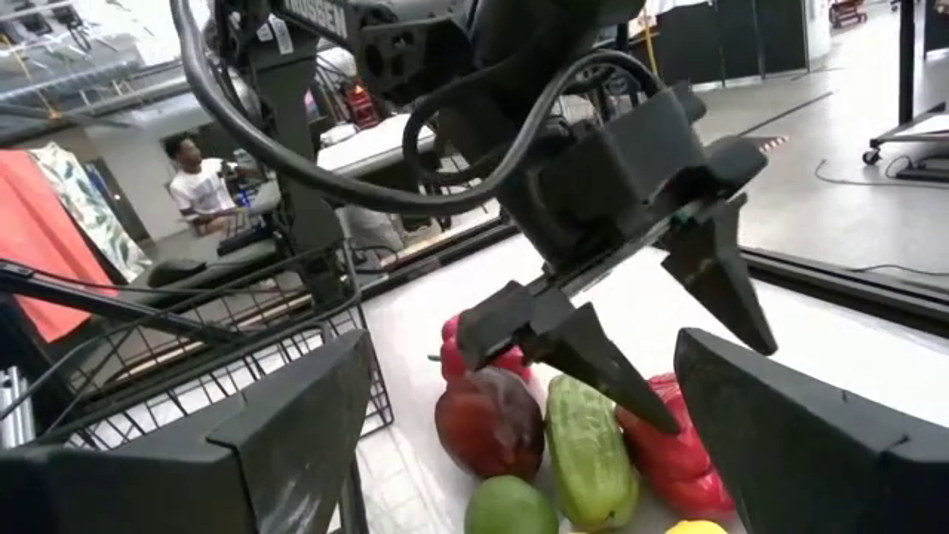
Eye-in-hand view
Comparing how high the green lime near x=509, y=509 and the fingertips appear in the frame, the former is lower.
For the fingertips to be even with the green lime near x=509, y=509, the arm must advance 9 centimeters.
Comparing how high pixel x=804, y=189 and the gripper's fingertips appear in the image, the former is higher.
